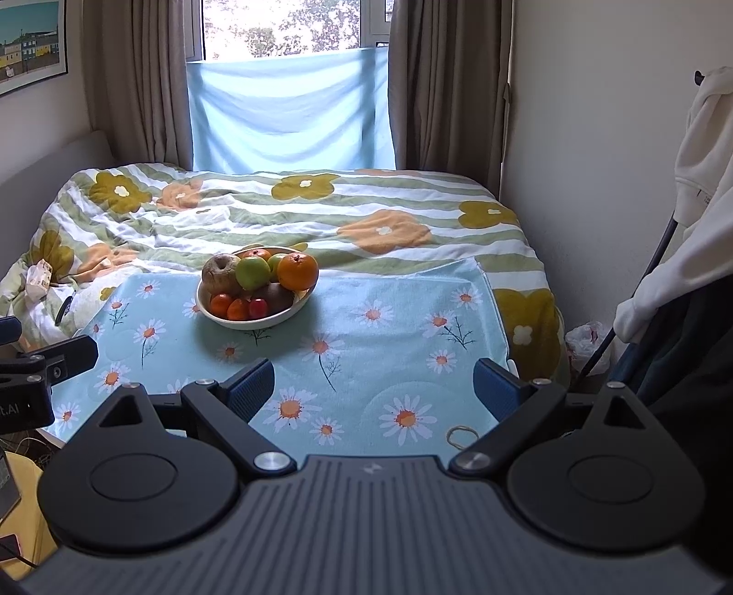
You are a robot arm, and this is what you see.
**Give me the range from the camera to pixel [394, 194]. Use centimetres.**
129.0

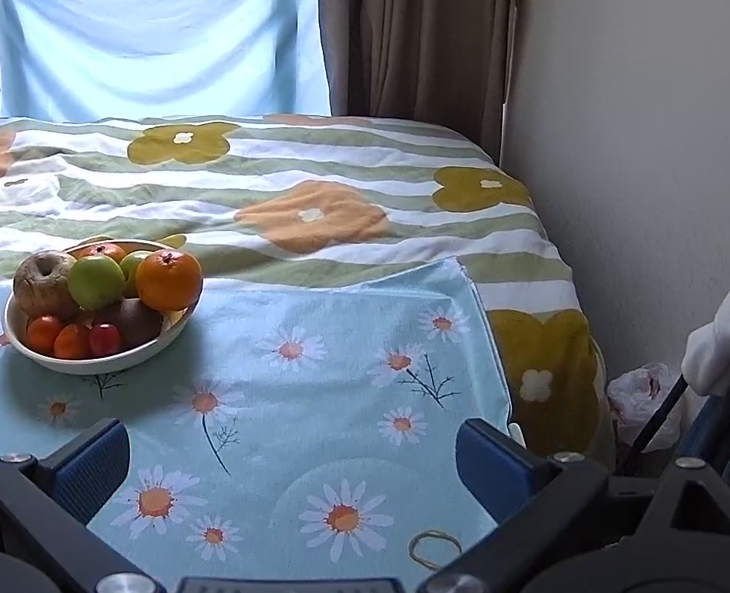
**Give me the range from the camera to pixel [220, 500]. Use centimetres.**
37.4

